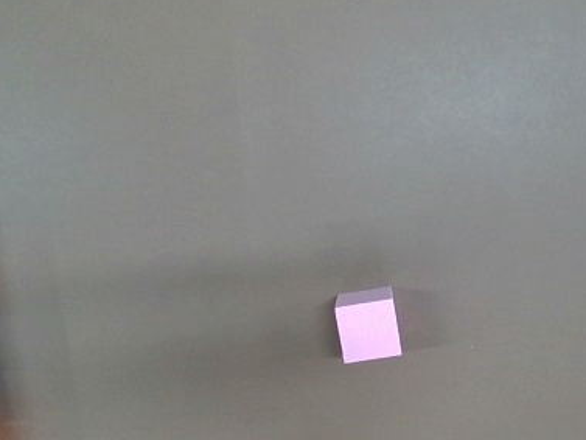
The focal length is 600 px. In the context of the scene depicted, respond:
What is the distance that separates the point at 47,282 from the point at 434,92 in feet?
1.57

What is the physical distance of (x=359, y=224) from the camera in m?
0.66

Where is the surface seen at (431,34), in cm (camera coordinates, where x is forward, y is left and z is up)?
(62.4, -14.5, 19.4)

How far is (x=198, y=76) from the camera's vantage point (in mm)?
667

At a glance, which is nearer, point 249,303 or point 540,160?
point 540,160

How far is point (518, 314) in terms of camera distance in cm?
63.6

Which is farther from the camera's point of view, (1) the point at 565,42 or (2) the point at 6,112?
(2) the point at 6,112

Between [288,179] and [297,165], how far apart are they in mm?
18

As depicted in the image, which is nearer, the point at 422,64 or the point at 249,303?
the point at 422,64

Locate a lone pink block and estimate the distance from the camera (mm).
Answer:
[367, 325], 602 mm

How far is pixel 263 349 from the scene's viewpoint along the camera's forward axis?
2.247 feet

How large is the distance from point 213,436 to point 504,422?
0.34 m

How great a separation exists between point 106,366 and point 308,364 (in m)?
0.23

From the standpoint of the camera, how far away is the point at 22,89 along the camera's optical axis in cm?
69.8

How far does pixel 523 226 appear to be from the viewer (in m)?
0.63

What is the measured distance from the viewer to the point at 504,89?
617mm

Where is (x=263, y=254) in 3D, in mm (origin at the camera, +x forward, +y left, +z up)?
(674, 31, -38)

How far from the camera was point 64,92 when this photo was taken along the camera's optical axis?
69.1 centimetres
